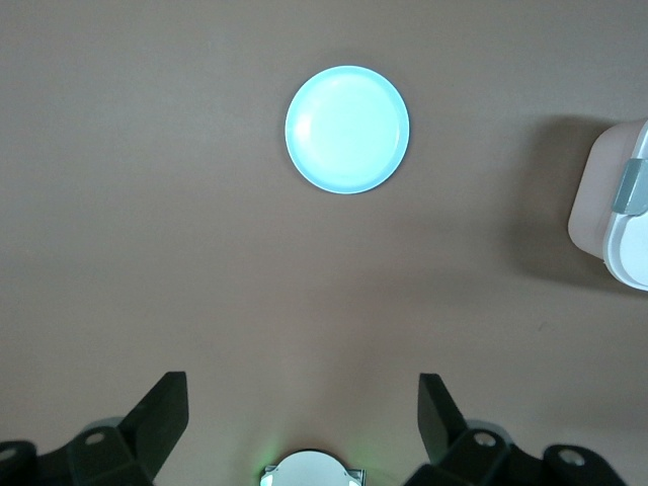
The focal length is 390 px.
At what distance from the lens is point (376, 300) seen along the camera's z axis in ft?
2.17

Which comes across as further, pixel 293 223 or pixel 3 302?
pixel 3 302

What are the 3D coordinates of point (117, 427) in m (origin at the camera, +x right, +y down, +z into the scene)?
(-0.062, 0.053, 0.115)

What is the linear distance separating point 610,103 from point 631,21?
110mm

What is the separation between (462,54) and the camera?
1.885ft

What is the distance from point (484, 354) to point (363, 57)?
52.5 cm

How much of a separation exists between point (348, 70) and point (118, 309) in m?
0.55

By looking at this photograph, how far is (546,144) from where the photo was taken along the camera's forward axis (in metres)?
0.60

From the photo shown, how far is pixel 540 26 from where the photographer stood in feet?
1.85

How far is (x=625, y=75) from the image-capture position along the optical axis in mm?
573

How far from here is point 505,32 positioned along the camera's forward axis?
56.6 cm

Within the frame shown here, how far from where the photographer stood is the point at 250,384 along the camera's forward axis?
70.1cm

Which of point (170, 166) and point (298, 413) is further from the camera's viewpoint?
point (298, 413)

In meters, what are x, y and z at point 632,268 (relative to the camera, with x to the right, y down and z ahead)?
(0.374, 0.026, 0.477)

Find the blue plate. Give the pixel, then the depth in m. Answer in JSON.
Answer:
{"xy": [347, 130], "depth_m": 0.594}

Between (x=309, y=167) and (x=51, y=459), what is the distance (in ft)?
1.75

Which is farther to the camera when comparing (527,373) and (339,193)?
(527,373)

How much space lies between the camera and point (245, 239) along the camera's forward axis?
25.40 inches
